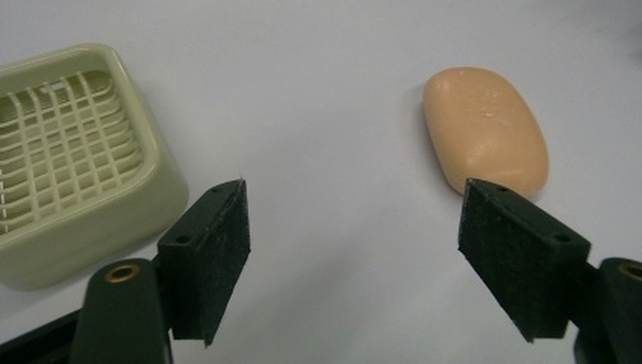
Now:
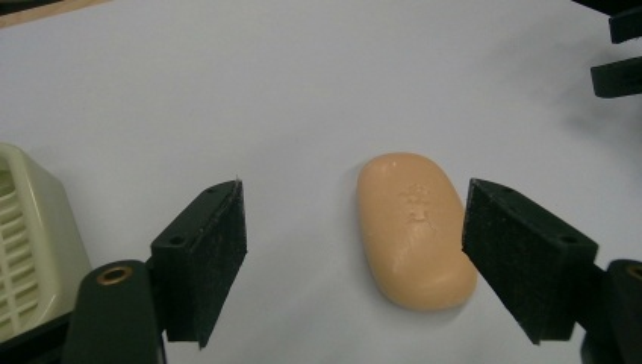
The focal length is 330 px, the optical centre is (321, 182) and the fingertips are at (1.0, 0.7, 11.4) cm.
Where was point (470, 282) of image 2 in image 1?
[541, 176]
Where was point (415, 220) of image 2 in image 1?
[487, 116]
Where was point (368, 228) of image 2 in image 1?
[438, 125]
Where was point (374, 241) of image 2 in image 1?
[445, 135]
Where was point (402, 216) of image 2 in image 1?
[473, 113]
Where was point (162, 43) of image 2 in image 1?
out of view
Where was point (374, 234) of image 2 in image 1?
[445, 129]
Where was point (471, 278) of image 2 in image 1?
[543, 172]
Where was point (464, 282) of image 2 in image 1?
[534, 176]
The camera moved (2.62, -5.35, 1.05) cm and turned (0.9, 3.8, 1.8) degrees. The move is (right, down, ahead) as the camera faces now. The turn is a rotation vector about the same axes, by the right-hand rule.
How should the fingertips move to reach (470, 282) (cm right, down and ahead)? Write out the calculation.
Match in image 1: (541, 176)
Lens distortion: small
Without the rotation = (541, 176) rotated by (-0.9, -3.8, -1.8) degrees = (510, 175)
Shift in y = 175 - 282 = -107 px
Pixels from centre = 175 - 182 = -7 px
Depth = (focal length · move down - pixels from centre · move ahead) / shift = (330 · (-5.35) - (-7) · 1.05) / (-107) = (-1765.5 - (-7.35)) / (-107) = -1758.15 / (-107) = 16.4 cm
Right of the camera = (x - centre x) · depth / focal length = (470 - 321) · 16.4 / 330 = 7.4 cm
Down from the camera = (y - centre y) · depth / focal length = (282 - 182) · 16.4 / 330 = 5.0 cm
From the fingertips = (right, down, depth) - fingertips = (7.4, 5.0, 16.4) - (1.0, 0.7, 11.4) = (6.4, 4.3, 5.0) cm
Between the fingers? no
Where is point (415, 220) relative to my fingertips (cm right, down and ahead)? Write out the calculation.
Match in image 1: (487, 116)
Lens distortion: small
Without the rotation = (487, 116) rotated by (-0.9, -3.8, -1.8) degrees = (458, 119)
Shift in y = 119 - 220 = -101 px
Pixels from centre = 119 - 182 = -63 px
Depth = (focal length · move down - pixels from centre · move ahead) / shift = (330 · (-5.35) - (-63) · 1.05) / (-101) = (-1765.5 - (-66.15)) / (-101) = -1699.35 / (-101) = 16.8 cm
Right of the camera = (x - centre x) · depth / focal length = (415 - 321) · 16.8 / 330 = 4.8 cm
Down from the camera = (y - centre y) · depth / focal length = (220 - 182) · 16.8 / 330 = 1.9 cm
From the fingertips = (right, down, depth) - fingertips = (4.8, 1.9, 16.8) - (1.0, 0.7, 11.4) = (3.8, 1.2, 5.4) cm
Between the fingers? no
